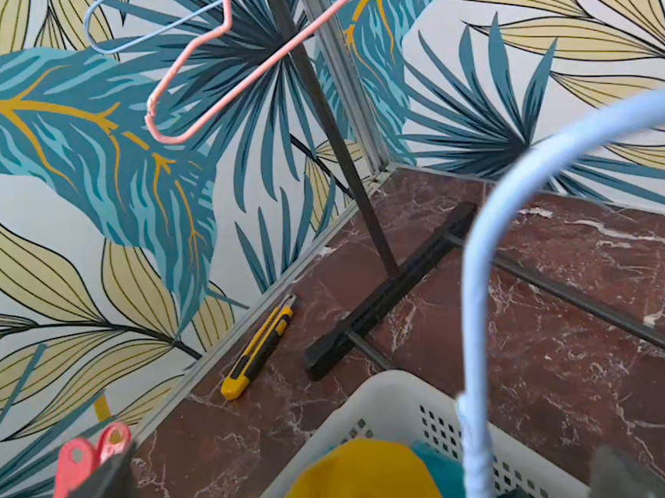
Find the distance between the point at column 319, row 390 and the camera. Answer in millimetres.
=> 643 mm
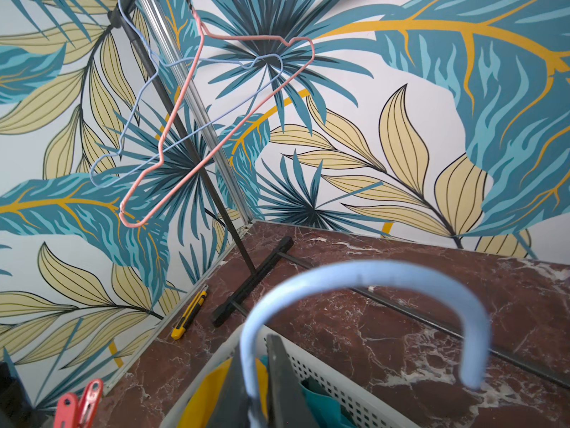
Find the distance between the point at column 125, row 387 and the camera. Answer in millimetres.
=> 532 mm
